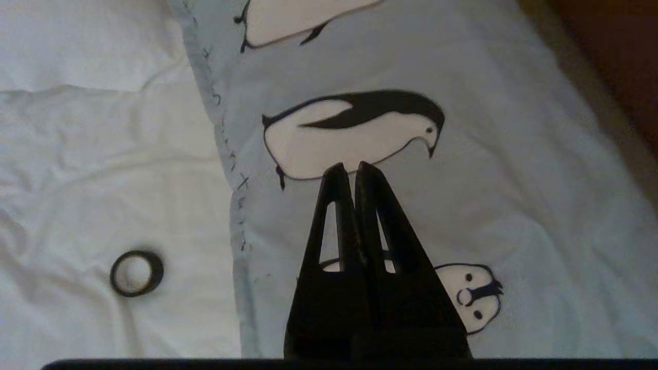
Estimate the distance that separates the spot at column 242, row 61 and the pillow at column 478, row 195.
The distance is about 21.1cm.
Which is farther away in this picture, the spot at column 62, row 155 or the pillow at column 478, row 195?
The spot at column 62, row 155 is the farther one.
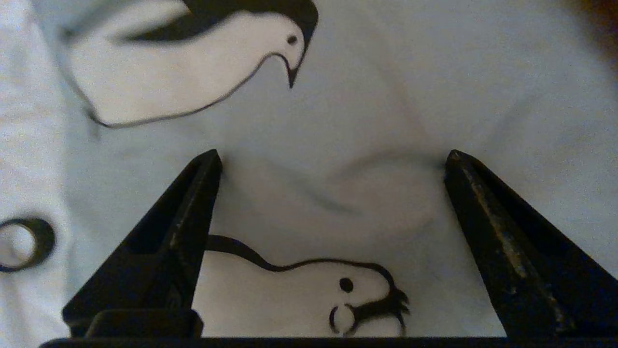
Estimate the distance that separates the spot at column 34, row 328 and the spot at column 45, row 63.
The distance is about 30.6cm.
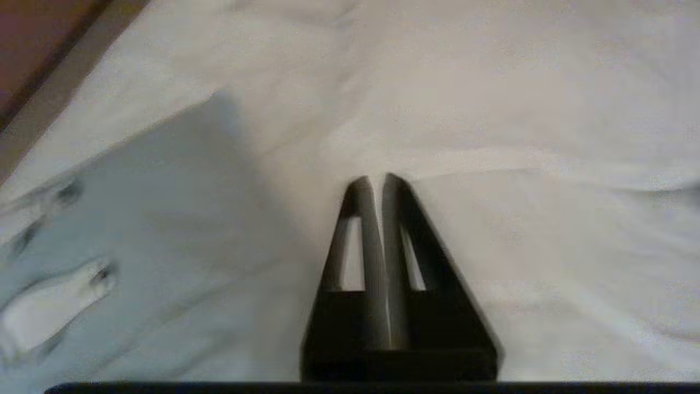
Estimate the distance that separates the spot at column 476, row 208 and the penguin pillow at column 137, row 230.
The distance is about 44.8cm.
